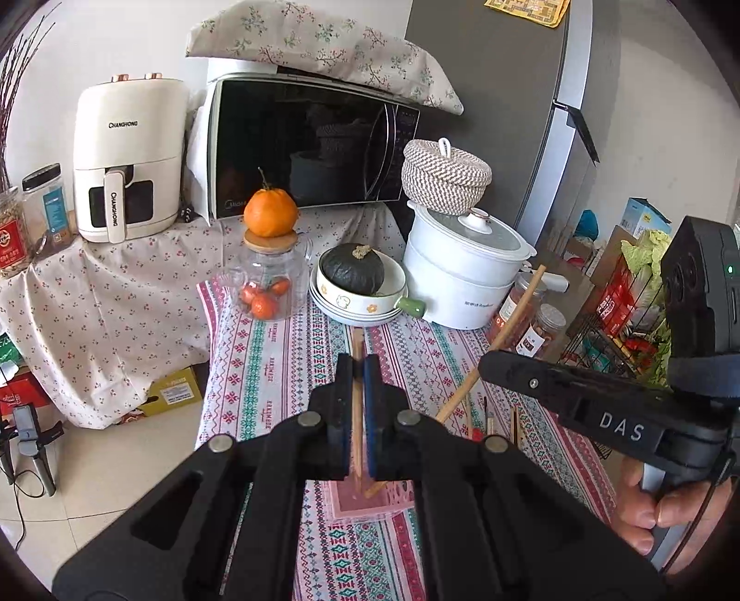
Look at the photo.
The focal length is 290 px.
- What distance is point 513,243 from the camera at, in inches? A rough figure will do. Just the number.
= 18
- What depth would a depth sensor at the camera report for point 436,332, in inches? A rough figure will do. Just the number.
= 19
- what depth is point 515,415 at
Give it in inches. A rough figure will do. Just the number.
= 14
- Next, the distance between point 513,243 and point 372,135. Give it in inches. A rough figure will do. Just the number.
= 14
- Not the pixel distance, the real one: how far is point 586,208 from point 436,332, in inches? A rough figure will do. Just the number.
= 100
